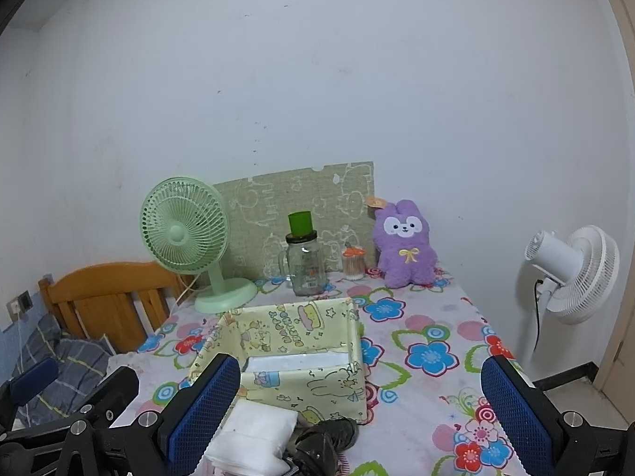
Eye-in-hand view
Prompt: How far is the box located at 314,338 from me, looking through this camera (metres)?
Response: 0.421 m.

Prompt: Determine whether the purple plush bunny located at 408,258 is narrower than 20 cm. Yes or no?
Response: Yes.

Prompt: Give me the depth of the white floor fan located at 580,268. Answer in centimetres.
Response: 59.6 cm.

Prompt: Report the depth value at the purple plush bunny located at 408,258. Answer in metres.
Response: 0.632 m.

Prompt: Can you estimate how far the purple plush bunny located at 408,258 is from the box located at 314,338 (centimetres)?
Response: 30.3 cm.

